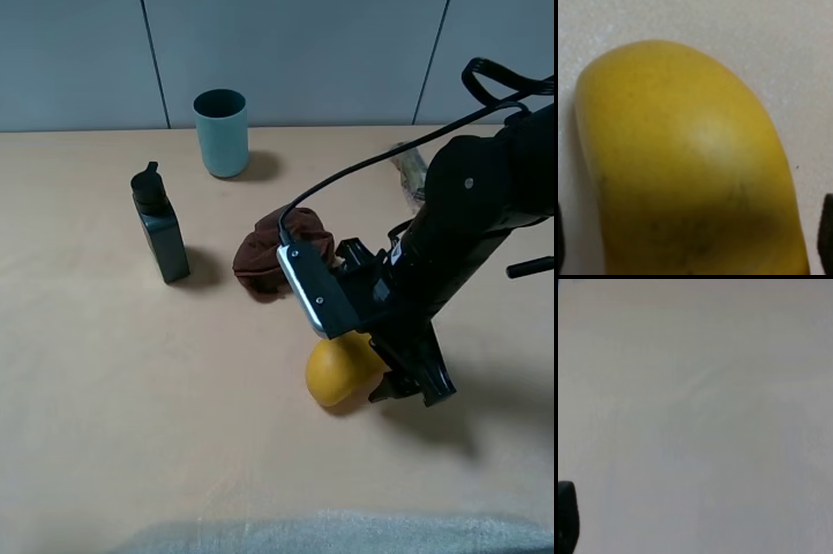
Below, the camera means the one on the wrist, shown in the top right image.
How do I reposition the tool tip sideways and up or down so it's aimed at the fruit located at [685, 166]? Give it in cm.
left: 0.2 cm, up: 3.3 cm
